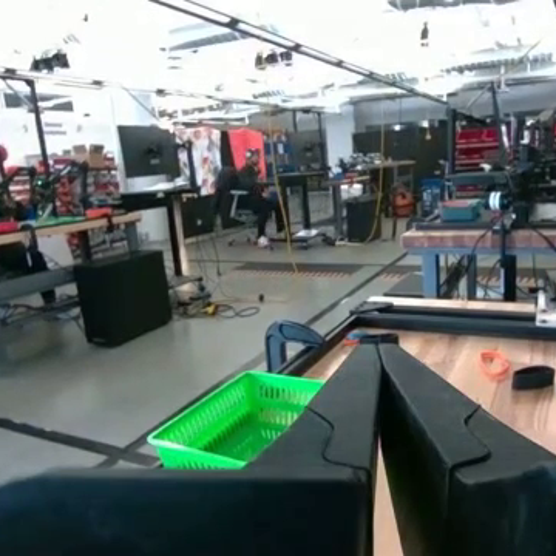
Input: left/right + up/down from the gripper's centerline to the green basket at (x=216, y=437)
A. left by 12.8 centimetres, up by 25.8 centimetres
B. right by 12.8 centimetres, up by 25.8 centimetres
C. right by 12.8 centimetres, down by 25.8 centimetres
D. left by 12.8 centimetres, down by 25.8 centimetres
Output: D
Input: The green basket — how far ahead of the fingertips along the approach axis?
A. 13.1 centimetres
B. 31.5 centimetres
C. 20.3 centimetres
Output: B
